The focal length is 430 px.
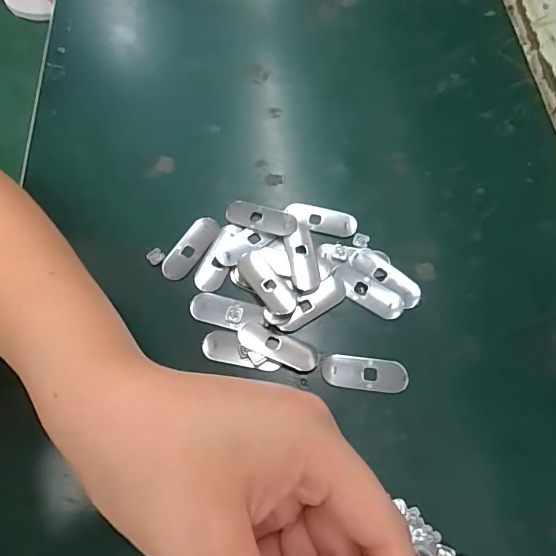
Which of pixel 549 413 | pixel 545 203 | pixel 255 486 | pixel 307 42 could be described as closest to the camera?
pixel 255 486

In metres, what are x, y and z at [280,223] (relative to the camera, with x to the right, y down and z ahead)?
(0.002, -0.037, 0.295)

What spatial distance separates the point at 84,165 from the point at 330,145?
0.604 feet

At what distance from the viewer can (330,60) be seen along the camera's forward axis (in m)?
0.361

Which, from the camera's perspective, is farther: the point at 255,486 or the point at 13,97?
the point at 13,97

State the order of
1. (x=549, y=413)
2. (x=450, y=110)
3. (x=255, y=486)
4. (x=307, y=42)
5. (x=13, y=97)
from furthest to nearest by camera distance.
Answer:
(x=13, y=97) → (x=307, y=42) → (x=450, y=110) → (x=549, y=413) → (x=255, y=486)

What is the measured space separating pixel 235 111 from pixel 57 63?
0.519ft

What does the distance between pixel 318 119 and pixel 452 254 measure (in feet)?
0.469

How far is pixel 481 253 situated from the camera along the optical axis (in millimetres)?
289

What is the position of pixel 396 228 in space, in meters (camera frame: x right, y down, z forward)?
(0.082, -0.035, 0.301)

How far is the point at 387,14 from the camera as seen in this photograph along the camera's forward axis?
37.5 cm

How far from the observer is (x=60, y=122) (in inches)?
13.39

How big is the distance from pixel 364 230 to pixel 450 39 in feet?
0.667

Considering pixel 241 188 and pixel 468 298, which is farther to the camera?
pixel 241 188

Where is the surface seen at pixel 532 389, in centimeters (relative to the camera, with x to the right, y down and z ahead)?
(15.2, 6.7, 25.8)

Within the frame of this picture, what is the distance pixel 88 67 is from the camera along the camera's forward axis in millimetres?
361

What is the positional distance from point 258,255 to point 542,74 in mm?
278

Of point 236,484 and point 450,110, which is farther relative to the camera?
point 450,110

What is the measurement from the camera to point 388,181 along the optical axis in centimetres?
31.5

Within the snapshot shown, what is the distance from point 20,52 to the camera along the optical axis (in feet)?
4.248

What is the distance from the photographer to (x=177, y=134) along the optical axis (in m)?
0.335

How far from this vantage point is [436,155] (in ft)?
1.054

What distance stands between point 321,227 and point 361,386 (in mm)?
109
